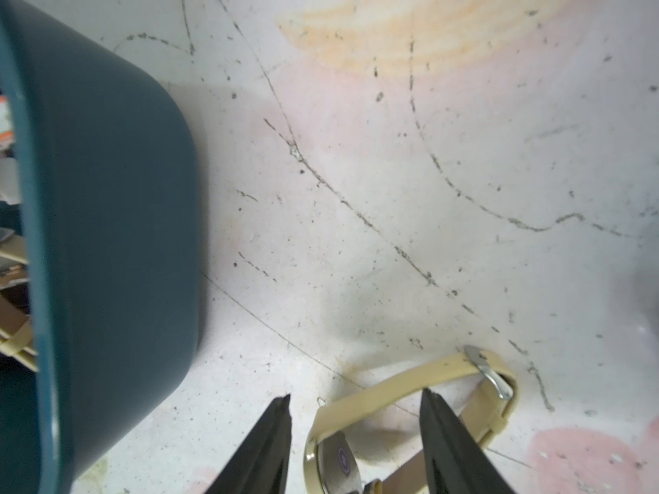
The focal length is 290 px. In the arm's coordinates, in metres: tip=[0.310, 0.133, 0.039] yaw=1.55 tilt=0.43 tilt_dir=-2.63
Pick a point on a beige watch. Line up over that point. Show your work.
Beige watch: pixel (333, 481)
Spot straight below the gripper: (368, 372)
Error right in the picture ≈ -0.007 m
Error up in the picture ≈ -0.025 m
Picture right, in the arm's axes = (cos(yaw), sin(yaw)) = (cos(1.55), sin(1.55)) = (0.021, 1.000)
Picture up, in the arm's axes = (-sin(yaw), cos(yaw)) = (-1.000, 0.021)
Move = error right · picture right + error up · picture up = -0.007 · (0.021, 1.000) + (-0.025) · (-1.000, 0.021) = (0.025, -0.008) m
Target = tip + move = (0.310, 0.133) + (0.025, -0.008) = (0.335, 0.125) m
Length of the move = √(0.025² + (-0.008)²) = 0.026 m
Already lined up (within 0.02 m)? 0.026 ≥ 0.02, so no
